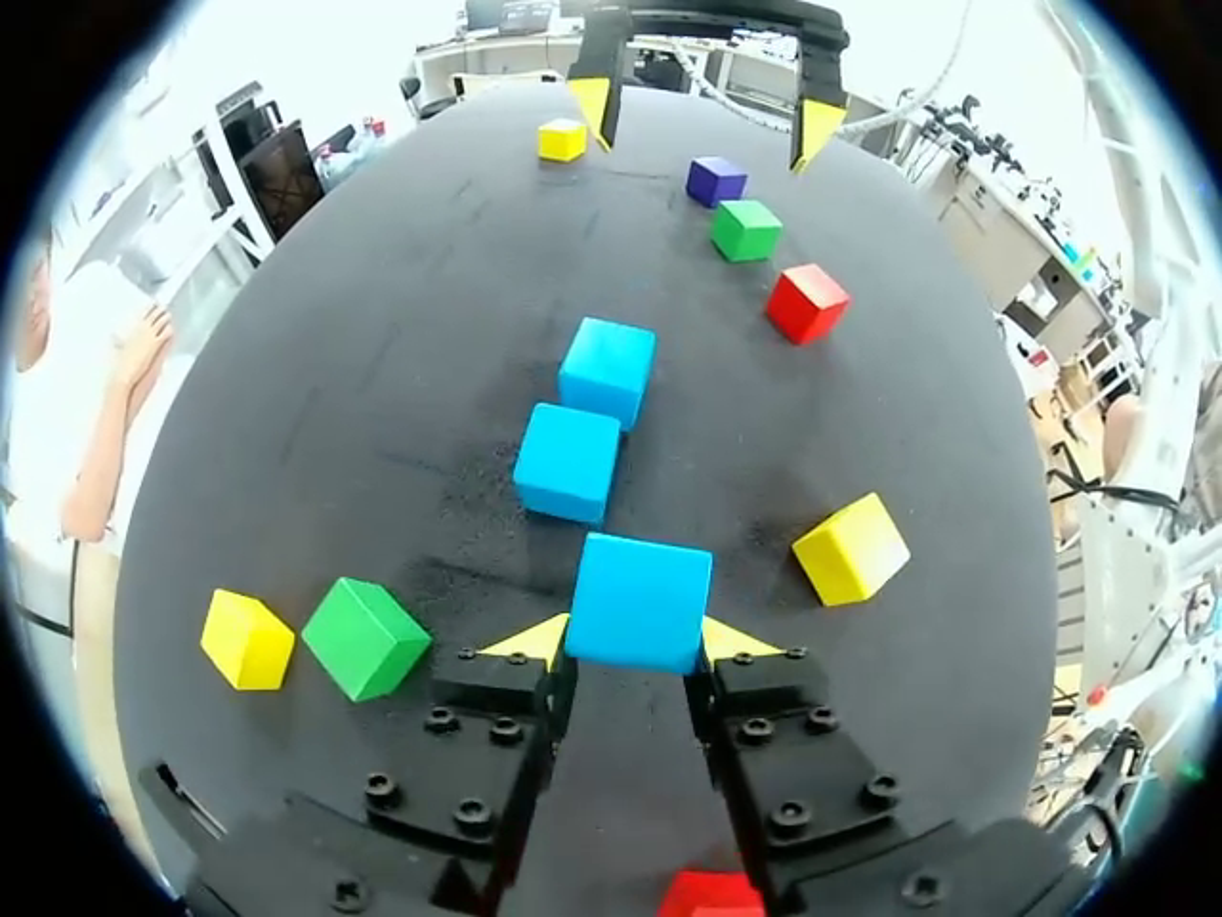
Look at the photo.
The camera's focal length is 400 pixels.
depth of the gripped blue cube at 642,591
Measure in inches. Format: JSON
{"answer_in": 3.6}
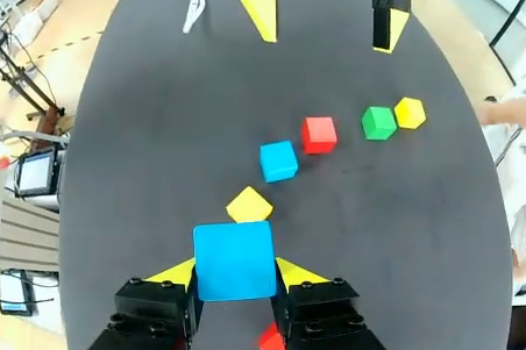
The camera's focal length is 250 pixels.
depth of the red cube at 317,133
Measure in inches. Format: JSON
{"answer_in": 9.7}
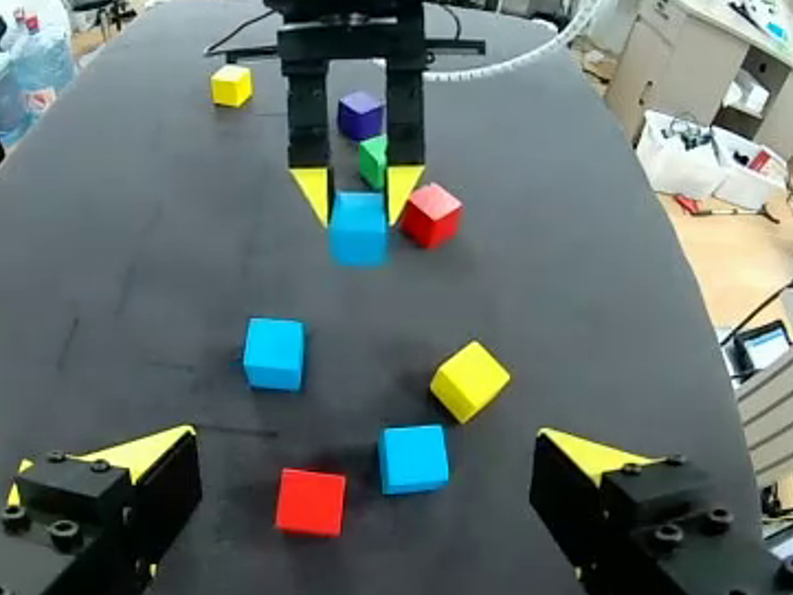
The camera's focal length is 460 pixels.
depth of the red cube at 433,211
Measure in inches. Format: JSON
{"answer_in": 12.6}
